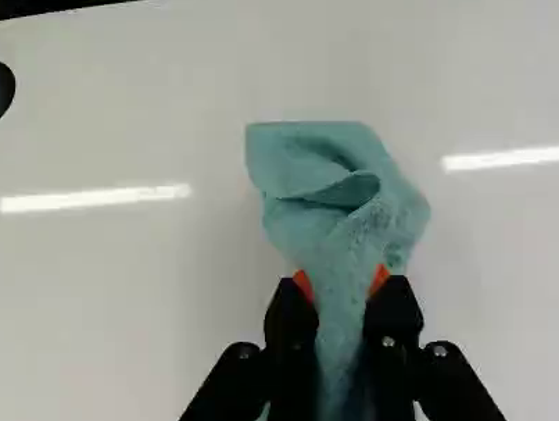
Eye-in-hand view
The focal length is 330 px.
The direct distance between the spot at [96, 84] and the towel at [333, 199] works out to 307 mm.
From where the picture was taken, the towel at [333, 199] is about 166 mm away.
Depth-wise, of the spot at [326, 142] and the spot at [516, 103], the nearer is the spot at [326, 142].
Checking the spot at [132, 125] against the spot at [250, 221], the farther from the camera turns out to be the spot at [132, 125].
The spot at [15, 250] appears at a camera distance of 323 mm.
